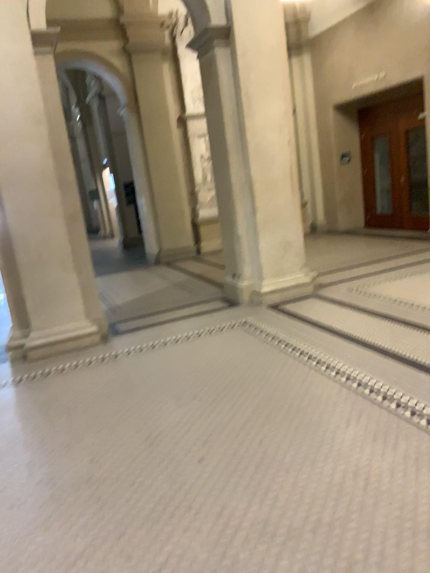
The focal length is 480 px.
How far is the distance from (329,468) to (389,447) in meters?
0.37

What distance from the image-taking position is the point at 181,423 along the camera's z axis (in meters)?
3.12

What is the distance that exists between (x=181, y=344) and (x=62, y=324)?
1.25m

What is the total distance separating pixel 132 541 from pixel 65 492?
62cm

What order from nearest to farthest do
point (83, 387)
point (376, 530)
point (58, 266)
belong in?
point (376, 530) → point (83, 387) → point (58, 266)

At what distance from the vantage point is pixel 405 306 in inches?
193

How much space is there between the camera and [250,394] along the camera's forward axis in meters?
3.41

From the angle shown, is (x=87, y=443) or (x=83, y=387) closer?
(x=87, y=443)

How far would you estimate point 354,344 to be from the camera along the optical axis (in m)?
4.10

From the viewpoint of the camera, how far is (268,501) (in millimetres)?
2264

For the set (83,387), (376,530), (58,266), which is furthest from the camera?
(58,266)

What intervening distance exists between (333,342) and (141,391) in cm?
173

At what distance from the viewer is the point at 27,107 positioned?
14.8 feet

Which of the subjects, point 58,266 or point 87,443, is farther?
point 58,266

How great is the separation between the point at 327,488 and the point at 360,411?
30.7 inches

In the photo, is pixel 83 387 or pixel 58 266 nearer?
pixel 83 387

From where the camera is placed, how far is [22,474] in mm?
2797

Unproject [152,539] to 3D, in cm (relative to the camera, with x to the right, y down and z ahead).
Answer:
(-27, 115, 212)

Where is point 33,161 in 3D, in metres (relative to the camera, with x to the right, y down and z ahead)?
(-1.73, -1.14, 4.59)

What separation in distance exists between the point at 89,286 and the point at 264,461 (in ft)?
9.81

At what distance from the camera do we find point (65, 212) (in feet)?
15.8

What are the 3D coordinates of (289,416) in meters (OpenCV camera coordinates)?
(0.47, 0.86, 3.03)

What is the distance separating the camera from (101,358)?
455cm
